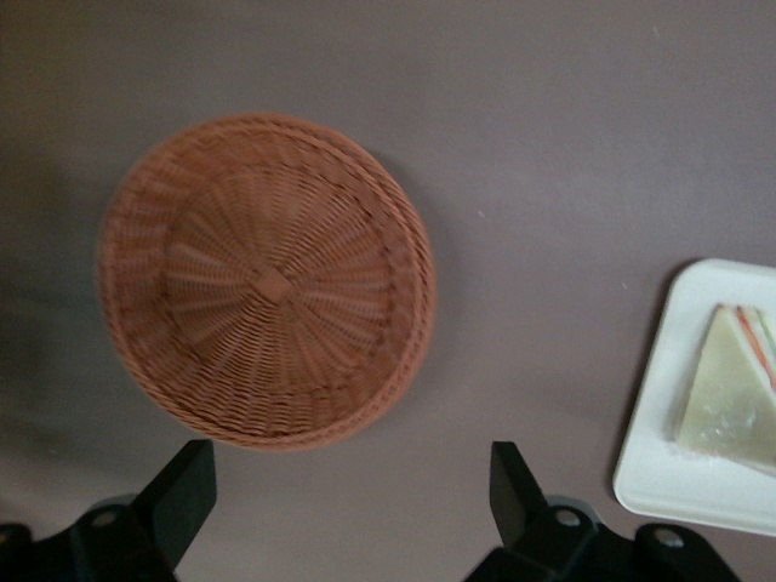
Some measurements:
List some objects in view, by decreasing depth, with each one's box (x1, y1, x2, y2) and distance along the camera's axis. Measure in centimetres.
- white plate: [614, 259, 776, 536], 47.6 cm
- sandwich: [675, 304, 776, 473], 45.7 cm
- brown wicker basket: [98, 114, 435, 450], 44.0 cm

